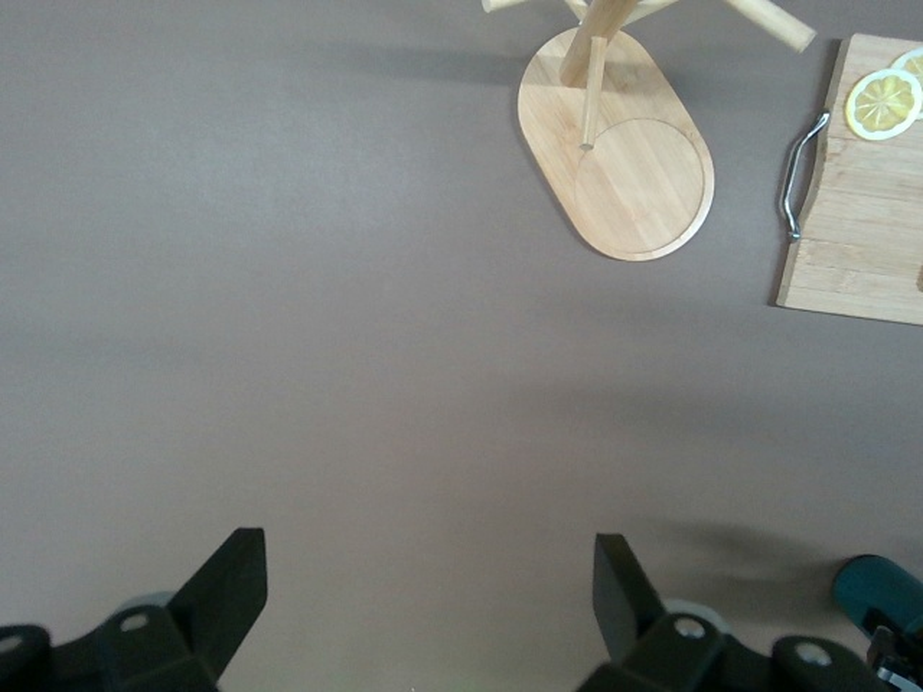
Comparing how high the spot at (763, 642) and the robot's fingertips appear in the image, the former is lower.
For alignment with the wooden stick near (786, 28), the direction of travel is right.
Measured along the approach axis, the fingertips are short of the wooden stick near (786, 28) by 3.9 inches.
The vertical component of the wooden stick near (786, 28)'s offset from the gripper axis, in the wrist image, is 7.8 inches up.
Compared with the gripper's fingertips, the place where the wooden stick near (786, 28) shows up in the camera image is higher.
